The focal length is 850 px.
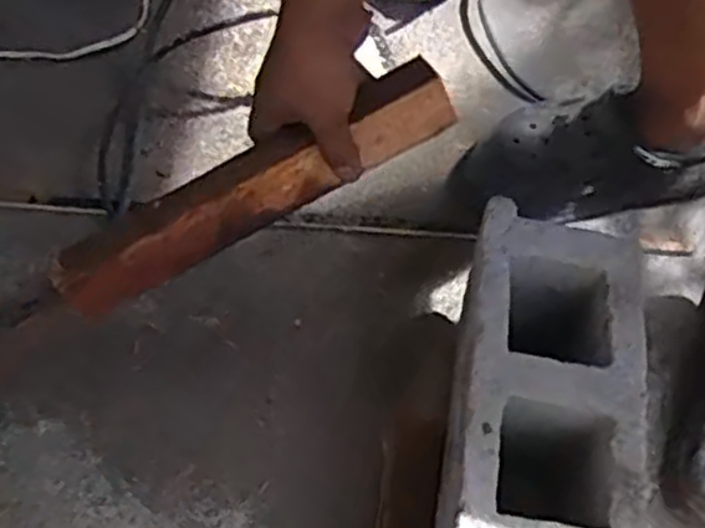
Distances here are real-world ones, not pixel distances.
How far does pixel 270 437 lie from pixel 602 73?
0.53 meters

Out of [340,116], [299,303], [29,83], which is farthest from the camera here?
[29,83]

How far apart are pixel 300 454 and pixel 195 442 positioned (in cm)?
9.1

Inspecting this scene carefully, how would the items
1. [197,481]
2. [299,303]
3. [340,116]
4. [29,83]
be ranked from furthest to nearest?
1. [29,83]
2. [299,303]
3. [197,481]
4. [340,116]

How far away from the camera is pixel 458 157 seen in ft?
2.84

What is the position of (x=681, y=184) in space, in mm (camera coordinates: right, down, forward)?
(331, -80, 855)

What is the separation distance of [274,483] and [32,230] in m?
0.33

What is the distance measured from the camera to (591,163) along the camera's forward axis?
0.81 metres

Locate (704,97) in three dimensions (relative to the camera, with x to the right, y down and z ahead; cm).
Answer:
(32.2, -15.2, 77.7)

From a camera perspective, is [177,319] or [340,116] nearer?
[340,116]

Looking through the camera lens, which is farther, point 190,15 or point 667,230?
point 190,15

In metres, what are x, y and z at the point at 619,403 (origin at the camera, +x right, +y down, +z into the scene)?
(0.180, 0.094, 0.572)

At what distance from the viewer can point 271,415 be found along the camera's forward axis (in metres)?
0.76

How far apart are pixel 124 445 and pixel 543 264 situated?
1.261 ft

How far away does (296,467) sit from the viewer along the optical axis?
0.74 meters

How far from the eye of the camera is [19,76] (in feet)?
2.94

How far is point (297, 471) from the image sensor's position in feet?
2.42

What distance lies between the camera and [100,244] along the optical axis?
0.63 metres

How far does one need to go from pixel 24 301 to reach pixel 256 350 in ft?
0.72

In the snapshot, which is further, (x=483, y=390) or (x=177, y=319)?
(x=177, y=319)

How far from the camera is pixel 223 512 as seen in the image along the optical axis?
717 mm

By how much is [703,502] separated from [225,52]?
2.101 ft

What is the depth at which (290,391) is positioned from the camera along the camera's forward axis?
0.77m
